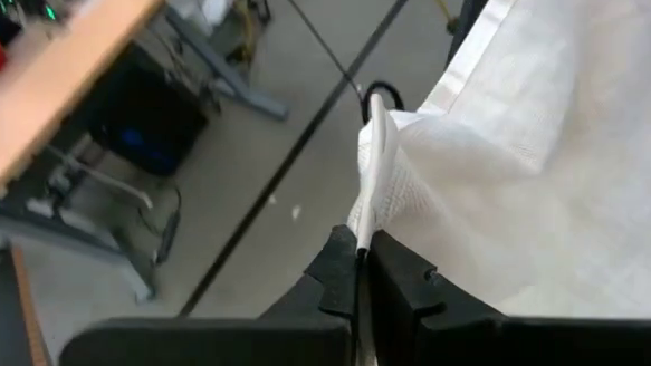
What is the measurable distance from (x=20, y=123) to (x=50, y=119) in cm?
23.2

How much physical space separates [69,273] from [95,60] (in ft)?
5.311

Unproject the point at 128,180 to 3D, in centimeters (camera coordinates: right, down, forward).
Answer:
(-132.5, -1.8, 242.4)

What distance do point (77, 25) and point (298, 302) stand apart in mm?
2086

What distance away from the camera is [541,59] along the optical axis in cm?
21.4

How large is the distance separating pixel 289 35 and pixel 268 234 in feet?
4.729

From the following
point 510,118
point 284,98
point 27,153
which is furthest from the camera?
point 284,98

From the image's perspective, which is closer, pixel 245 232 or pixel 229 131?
pixel 245 232

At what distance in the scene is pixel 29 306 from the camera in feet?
7.604

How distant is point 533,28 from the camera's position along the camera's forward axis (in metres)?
0.219

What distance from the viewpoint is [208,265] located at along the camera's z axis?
5.958 feet

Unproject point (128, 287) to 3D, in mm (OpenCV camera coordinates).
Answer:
(-1093, 581, 1991)

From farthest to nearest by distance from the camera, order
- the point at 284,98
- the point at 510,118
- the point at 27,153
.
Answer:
the point at 284,98, the point at 27,153, the point at 510,118

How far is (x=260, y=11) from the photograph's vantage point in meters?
2.653

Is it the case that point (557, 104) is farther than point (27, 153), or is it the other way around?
point (27, 153)

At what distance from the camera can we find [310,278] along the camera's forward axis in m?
0.073

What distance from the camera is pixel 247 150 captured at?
2.094 meters

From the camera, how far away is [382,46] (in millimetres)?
2037

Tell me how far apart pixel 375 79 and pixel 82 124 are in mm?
1636

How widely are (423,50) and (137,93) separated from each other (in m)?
1.594

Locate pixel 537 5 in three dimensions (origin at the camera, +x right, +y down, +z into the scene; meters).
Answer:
(0.130, -0.110, 0.221)

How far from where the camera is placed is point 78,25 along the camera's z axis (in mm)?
1640

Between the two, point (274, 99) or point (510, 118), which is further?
point (274, 99)
